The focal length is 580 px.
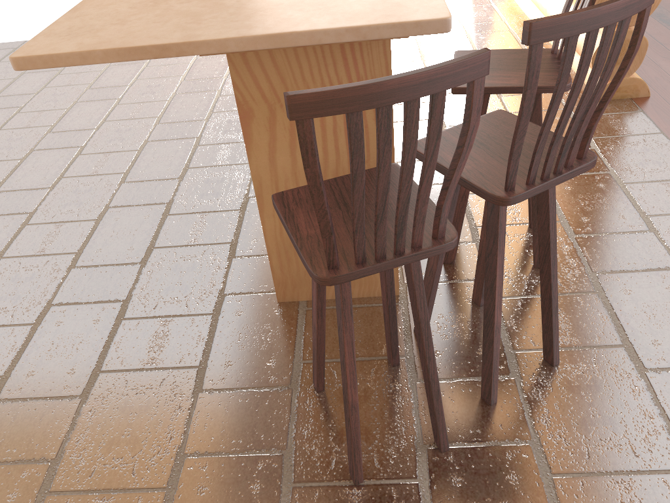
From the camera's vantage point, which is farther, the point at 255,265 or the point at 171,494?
the point at 255,265

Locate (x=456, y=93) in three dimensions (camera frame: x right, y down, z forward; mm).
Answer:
(447, -579, 2136)

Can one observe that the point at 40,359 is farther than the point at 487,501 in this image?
Yes

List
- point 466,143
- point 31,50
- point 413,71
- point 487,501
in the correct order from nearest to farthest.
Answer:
point 413,71 → point 466,143 → point 31,50 → point 487,501

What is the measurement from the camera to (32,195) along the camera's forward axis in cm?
354

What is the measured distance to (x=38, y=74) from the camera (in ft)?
17.5

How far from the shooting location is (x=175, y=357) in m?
2.36

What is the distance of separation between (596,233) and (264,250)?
5.23 feet

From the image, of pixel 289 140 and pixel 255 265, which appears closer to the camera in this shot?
pixel 289 140

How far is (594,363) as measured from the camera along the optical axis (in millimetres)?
2139

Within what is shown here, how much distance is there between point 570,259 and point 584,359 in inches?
23.3

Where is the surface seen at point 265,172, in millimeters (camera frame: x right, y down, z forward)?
(-260, -294, 2164)

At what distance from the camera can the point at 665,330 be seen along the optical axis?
223 cm

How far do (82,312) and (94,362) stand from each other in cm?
35

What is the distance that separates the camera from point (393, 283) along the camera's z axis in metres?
1.87

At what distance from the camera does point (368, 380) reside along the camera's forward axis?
217 centimetres

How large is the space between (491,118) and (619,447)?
1137 millimetres

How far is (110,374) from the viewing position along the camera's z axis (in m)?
2.32

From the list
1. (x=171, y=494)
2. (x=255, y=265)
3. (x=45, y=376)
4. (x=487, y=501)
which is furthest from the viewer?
(x=255, y=265)

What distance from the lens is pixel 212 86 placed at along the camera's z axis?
15.4ft

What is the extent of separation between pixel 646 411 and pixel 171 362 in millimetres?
1758

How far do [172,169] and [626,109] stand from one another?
2906 millimetres

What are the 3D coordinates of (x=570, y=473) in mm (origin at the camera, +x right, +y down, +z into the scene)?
(735, 692, 1812)
